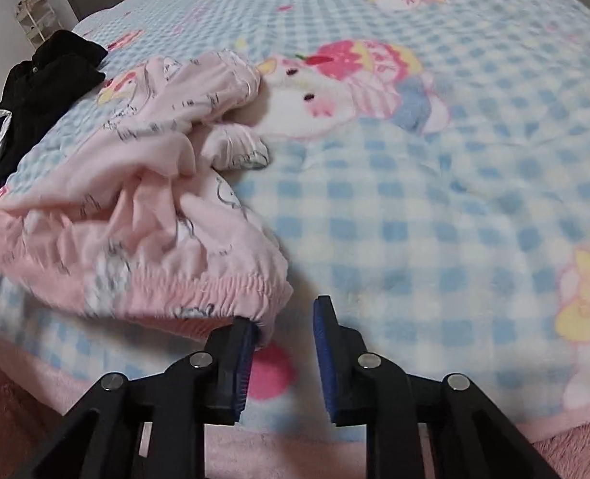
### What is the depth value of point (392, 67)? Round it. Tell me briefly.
Point (392, 67) sits 24 cm from the camera.

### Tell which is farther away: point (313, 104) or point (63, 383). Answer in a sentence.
In terms of distance to the camera, between point (313, 104) and point (63, 383) the larger belongs to point (313, 104).

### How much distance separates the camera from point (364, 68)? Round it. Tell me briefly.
The depth of point (364, 68) is 25 cm.

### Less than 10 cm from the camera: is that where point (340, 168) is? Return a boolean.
false

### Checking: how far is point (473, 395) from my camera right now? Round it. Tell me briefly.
From the lens, point (473, 395) is about 6 cm away.

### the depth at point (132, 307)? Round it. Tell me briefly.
The depth of point (132, 307) is 11 cm.

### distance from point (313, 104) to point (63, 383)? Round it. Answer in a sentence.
A string stretched from point (313, 104) to point (63, 383) would measure 29 cm.

